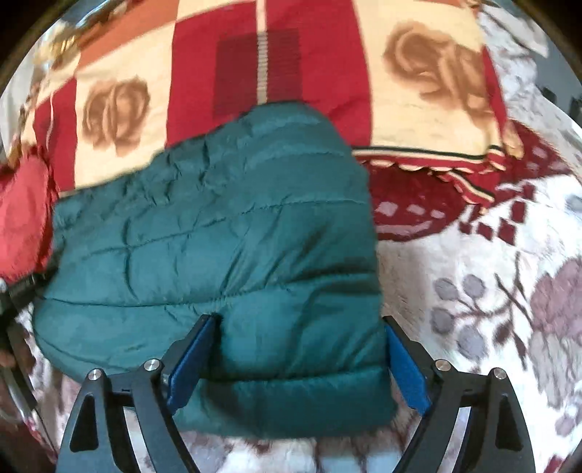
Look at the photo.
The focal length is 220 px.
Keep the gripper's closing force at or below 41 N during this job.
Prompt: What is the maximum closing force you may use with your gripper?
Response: The maximum closing force is 41 N.

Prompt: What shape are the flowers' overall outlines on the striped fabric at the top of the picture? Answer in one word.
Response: Round

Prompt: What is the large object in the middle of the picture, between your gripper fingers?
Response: A folded puffer jacket

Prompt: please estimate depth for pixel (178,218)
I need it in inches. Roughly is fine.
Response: 5in

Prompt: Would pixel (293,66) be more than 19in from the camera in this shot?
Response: No

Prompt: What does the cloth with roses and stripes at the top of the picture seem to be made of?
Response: It seems to be made of soft woven fabric.

